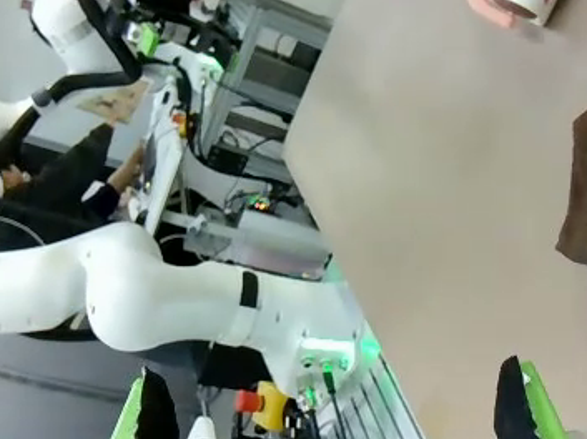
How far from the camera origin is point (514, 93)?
1.572 ft

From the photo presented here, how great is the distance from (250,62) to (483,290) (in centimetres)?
196.5

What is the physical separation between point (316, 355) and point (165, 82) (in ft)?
7.135

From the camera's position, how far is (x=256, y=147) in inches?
95.52

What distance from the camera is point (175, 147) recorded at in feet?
7.533

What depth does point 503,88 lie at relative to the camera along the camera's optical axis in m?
0.494

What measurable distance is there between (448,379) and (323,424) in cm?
43.1

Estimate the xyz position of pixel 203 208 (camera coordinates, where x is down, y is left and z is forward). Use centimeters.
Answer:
(-4.4, 37.3, 251.6)

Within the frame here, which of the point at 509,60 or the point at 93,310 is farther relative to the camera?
the point at 93,310

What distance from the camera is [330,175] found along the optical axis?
0.779 meters

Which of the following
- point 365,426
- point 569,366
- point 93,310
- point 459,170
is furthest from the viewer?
point 365,426

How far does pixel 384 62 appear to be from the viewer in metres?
0.713

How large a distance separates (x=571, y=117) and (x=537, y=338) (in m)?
0.162

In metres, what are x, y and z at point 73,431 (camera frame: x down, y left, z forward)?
(1.281, 1.324, 3.368)

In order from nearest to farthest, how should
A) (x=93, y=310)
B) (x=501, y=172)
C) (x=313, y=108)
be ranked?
(x=501, y=172) < (x=93, y=310) < (x=313, y=108)

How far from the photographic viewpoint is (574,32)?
42.2cm

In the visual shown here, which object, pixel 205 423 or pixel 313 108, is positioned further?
pixel 205 423

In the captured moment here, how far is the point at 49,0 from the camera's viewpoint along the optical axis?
67.4 centimetres

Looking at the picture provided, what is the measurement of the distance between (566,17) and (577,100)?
0.079 m

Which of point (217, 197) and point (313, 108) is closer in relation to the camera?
point (313, 108)

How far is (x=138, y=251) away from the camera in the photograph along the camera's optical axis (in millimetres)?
775

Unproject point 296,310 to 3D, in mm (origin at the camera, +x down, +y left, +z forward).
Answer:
(126, -4, 841)

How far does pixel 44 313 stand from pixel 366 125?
0.470 metres
